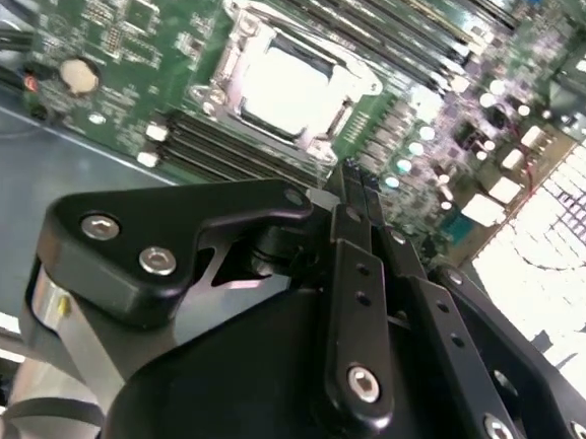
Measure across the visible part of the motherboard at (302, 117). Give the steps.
Physical span: about 31.8 cm
Opposite edges: (55, 117), (554, 117)
Apparent span = 554 - 55 = 499 px
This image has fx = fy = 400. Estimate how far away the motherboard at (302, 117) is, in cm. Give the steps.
Depth = focal length * physical span / apparent span = 400 * 31.8 / 499 = 25.5 cm
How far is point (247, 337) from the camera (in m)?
0.070
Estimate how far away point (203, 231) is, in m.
0.087
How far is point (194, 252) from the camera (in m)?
0.079
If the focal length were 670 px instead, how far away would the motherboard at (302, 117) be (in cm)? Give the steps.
Depth = focal length * physical span / apparent span = 670 * 31.8 / 499 = 42.7 cm
